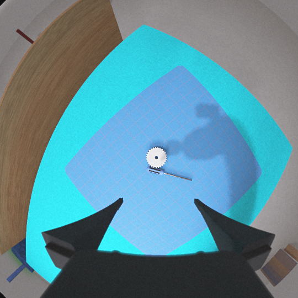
- the point at <275, 59> further from lens than the gear near <156, 161>
Answer yes or no.
- Yes
- Of the screwdriver near <162, 172> and the point at <42, 137>, which one is farther from the camera?
- The point at <42, 137>.
- Which of the point at <46, 93> and the point at <258, 227> is at the front, depth-wise?
- Going with the point at <46, 93>.
- Checking: how far is the point at <123, 225> from my camera right now?
- It's 33.4 cm away.
